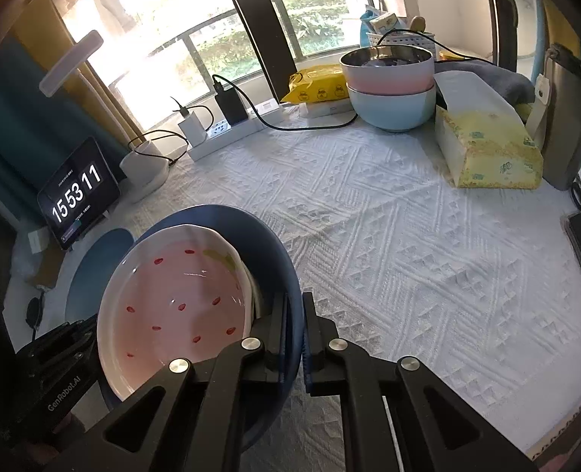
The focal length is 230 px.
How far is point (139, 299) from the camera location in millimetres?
142

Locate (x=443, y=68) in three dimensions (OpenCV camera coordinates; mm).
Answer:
(236, -259, 231)

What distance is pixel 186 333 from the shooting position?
15.4 centimetres

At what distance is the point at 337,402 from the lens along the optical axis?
5.04 inches

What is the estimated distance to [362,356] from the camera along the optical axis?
0.230ft

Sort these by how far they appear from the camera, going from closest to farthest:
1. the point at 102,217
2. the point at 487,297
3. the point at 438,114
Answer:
the point at 487,297 < the point at 438,114 < the point at 102,217

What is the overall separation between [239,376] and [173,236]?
112mm

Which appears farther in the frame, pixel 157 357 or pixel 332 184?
pixel 332 184

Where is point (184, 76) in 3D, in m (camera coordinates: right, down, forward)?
(-0.848, -1.284, 1.408)

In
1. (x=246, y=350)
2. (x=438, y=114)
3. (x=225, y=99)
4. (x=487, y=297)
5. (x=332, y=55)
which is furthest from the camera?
(x=332, y=55)

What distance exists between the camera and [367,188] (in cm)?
22.5

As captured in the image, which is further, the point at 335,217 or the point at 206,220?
the point at 335,217

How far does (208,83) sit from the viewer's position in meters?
1.51

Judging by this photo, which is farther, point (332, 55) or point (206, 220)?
point (332, 55)

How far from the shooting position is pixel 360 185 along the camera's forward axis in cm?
23.1

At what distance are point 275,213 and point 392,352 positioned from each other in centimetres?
17.4

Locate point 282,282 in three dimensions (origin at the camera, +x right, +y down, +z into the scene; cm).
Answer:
(-0.4, 2.2, 10.9)

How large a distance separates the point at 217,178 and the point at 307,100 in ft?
0.61

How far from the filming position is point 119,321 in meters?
0.12

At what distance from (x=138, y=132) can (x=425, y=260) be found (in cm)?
59.2

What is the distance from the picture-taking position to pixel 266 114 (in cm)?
36.0

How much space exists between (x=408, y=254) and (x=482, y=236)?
0.07 metres

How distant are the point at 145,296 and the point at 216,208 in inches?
3.42
